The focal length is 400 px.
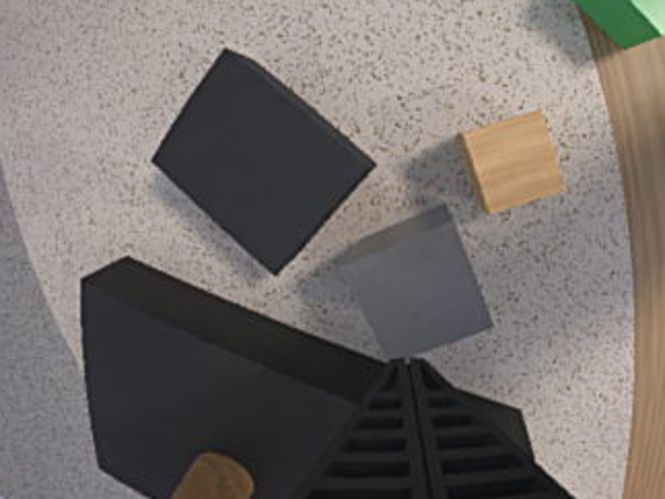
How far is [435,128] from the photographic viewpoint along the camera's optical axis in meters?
0.17

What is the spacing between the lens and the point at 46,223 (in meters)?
0.24

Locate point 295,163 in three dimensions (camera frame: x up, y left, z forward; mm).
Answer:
(35, 15, 158)

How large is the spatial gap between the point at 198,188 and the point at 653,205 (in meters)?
0.22

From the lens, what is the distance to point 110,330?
19.1 centimetres

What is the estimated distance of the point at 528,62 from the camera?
15.5cm

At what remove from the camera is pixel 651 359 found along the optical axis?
0.568ft

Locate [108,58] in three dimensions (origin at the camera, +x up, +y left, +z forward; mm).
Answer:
(118, 139, 199)

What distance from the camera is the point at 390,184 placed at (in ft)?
0.61

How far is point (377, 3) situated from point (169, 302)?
0.594 ft

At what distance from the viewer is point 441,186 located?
0.18m

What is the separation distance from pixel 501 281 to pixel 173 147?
169mm

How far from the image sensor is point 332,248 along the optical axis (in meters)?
0.20

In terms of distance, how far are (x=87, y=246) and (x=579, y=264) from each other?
0.30 meters

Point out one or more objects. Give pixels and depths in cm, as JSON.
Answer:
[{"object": "block", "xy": [416, 285], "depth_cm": 14.7}, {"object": "box", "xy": [260, 159], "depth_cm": 16.1}]
